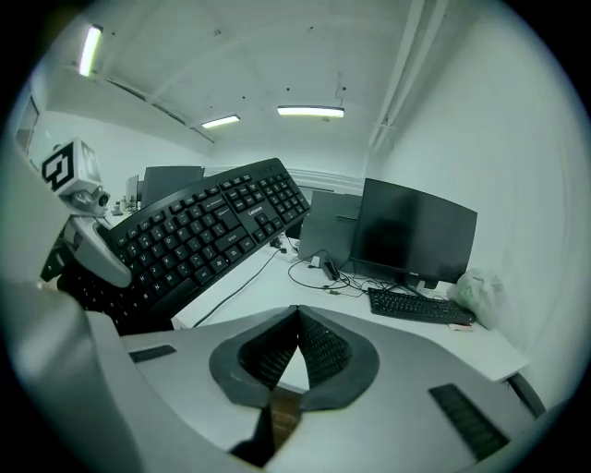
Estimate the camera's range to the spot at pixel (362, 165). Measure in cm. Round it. 278 centimeters
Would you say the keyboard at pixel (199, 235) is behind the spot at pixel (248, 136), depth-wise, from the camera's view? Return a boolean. false
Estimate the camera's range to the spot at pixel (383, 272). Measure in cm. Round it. 62 centimeters
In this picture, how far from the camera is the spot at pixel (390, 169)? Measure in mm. 2208 millimeters
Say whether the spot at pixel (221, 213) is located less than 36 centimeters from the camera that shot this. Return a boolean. true
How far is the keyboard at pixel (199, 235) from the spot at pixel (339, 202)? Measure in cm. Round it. 81 centimeters
